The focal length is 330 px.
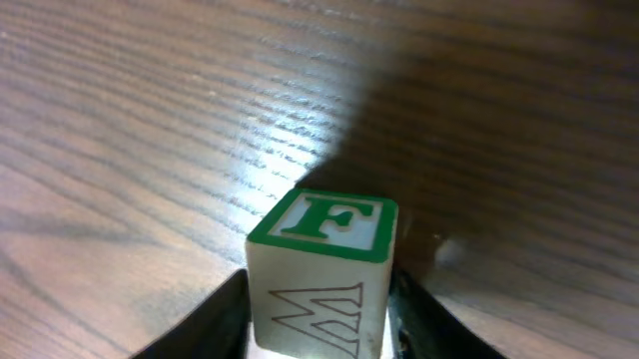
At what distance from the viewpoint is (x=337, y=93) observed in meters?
0.081

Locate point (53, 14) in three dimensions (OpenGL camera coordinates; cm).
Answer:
(-8.0, 5.0, -9.7)

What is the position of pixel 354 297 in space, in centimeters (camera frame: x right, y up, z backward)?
(0.8, -2.6, -7.1)

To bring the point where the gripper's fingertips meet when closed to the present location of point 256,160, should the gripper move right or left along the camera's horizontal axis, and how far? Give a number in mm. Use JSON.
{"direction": "left", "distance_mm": 17}

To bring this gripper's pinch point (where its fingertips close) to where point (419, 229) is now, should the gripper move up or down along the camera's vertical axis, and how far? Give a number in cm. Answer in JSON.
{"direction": "up", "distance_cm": 2.1}

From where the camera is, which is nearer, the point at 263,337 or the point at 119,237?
the point at 263,337

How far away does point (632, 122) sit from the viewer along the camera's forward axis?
0.066 m

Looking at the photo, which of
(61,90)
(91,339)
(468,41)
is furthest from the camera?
(91,339)

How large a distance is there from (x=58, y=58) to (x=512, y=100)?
131 mm

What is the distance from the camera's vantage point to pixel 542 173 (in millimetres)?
74

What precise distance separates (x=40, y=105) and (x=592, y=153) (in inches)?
6.41

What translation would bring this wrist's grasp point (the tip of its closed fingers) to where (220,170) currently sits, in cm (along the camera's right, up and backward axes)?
(-2.9, 3.7, -0.5)

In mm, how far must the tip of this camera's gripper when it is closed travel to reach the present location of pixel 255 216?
30

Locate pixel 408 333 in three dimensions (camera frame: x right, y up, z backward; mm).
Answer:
(22, -38, -78)

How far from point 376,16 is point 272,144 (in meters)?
0.042

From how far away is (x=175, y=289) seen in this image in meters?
0.125

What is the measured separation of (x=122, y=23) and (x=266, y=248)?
77 mm

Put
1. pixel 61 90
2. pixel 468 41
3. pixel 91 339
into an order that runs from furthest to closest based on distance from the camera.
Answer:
pixel 91 339
pixel 61 90
pixel 468 41

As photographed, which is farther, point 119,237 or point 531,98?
point 119,237

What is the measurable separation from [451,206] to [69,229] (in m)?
0.145

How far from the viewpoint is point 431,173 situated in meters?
0.081

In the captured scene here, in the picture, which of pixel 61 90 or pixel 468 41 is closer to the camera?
pixel 468 41

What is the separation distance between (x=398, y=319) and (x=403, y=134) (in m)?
0.047

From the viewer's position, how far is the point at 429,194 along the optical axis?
0.083 m

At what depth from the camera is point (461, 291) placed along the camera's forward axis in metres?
0.090

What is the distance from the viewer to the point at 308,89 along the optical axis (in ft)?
0.272

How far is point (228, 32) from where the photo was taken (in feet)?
0.274
